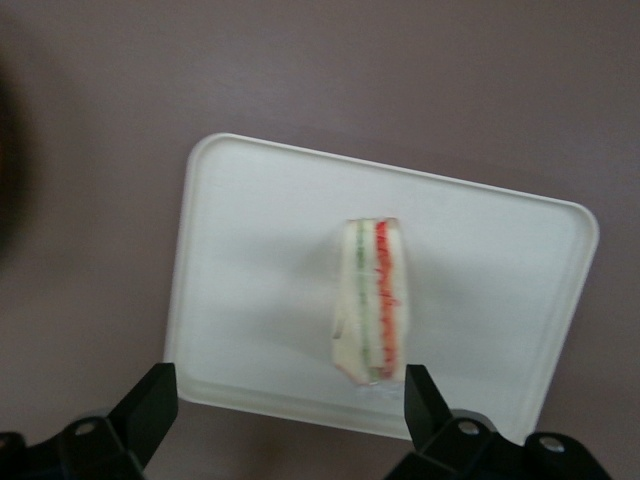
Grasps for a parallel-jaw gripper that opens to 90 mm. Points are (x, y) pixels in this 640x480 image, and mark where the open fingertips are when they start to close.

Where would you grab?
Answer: [[327, 296], [415, 305]]

